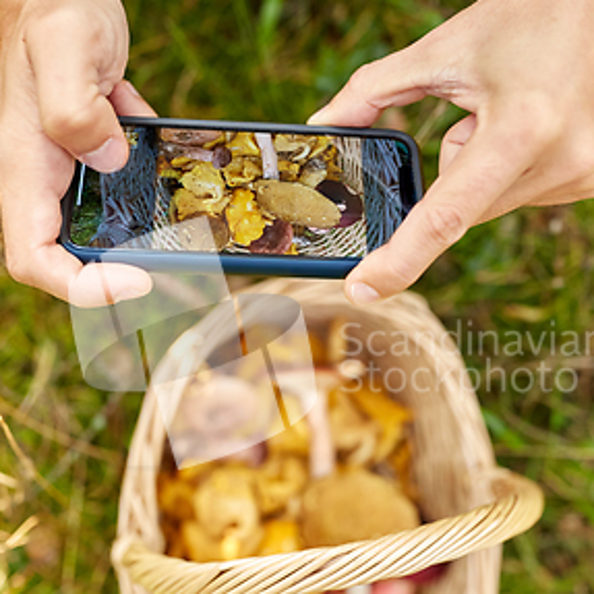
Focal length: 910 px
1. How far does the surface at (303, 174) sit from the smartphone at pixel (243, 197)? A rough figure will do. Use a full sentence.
The distance of the smartphone at pixel (243, 197) from the surface at (303, 174) is about 3 cm.
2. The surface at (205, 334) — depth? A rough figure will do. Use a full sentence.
The surface at (205, 334) lies at roughly 48 cm from the camera.
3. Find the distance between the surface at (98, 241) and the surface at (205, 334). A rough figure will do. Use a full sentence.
The vector from the surface at (98, 241) to the surface at (205, 334) has a length of 12 cm.
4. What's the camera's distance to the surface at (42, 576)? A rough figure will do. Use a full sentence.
Measured from the camera, the surface at (42, 576) is 54 cm away.
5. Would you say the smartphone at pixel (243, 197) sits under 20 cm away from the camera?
No.
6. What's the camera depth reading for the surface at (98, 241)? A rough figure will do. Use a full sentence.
The range from the camera to the surface at (98, 241) is 37 cm.
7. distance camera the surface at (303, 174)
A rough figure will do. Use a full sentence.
The camera is separated from the surface at (303, 174) by 39 cm.
